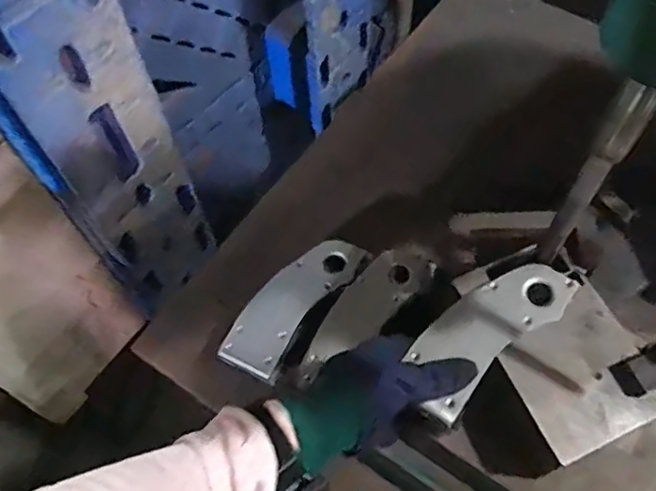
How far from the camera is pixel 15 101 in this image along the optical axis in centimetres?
58.1

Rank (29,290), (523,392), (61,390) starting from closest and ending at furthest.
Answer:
(523,392) < (29,290) < (61,390)

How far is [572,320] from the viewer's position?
522 millimetres

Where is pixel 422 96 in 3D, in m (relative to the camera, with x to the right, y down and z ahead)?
(0.130, -0.203, 0.821)

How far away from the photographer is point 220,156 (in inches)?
43.46

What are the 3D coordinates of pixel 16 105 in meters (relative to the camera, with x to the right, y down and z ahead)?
(-0.292, -0.132, 0.583)

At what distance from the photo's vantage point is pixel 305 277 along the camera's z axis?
65.0 cm

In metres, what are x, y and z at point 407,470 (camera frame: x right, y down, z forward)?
(0.078, 0.220, 0.586)

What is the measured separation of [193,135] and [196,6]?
22.5 cm

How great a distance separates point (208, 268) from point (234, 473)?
39.2 centimetres

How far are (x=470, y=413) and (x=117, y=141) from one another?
1.635ft

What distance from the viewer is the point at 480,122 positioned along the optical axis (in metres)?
0.813

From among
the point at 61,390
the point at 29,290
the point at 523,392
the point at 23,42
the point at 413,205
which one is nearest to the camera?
the point at 523,392

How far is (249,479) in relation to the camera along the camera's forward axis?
1.356 ft

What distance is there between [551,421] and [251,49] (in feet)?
2.503

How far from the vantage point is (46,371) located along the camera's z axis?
3.777 feet

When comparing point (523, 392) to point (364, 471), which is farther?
point (364, 471)

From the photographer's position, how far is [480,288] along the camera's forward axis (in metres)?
0.529

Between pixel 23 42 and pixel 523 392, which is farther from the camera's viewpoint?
pixel 23 42

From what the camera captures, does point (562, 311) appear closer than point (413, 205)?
Yes

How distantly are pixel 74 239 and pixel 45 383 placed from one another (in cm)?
32.5

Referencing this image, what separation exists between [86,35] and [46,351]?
717mm

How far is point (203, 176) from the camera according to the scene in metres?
1.098
